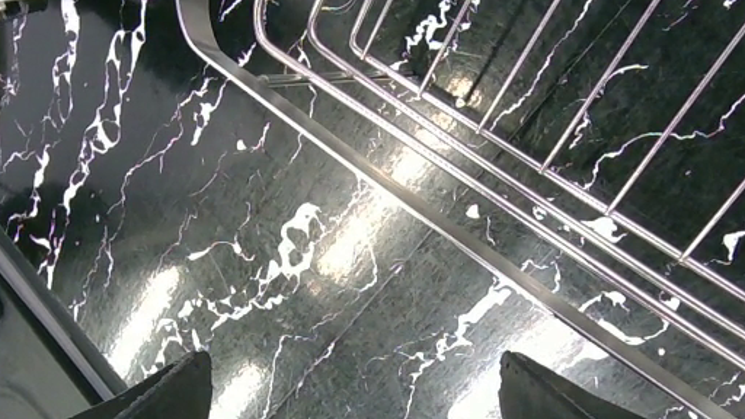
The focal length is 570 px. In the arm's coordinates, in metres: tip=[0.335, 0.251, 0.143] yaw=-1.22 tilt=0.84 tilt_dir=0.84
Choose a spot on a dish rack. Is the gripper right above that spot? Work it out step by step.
Dish rack: at (729, 335)
Going straight down, the gripper lands at: (487, 291)
Error right in the picture ≈ 0.097 m
Error up in the picture ≈ -0.011 m
Picture right, in the arm's axes = (cos(yaw), sin(yaw)) = (cos(-1.22), sin(-1.22)) = (0.344, -0.939)
Picture up, in the arm's axes = (-sin(yaw), cos(yaw)) = (0.939, 0.344)
Move = error right · picture right + error up · picture up = 0.097 · (0.344, -0.939) + (-0.011) · (0.939, 0.344) = (0.023, -0.095) m
Target = tip + move = (0.335, 0.251) + (0.023, -0.095) = (0.358, 0.156) m
Length of the move = √(0.023² + (-0.095)²) = 0.098 m
Lined up (within 0.02 m)? 0.098 ≥ 0.02, so no
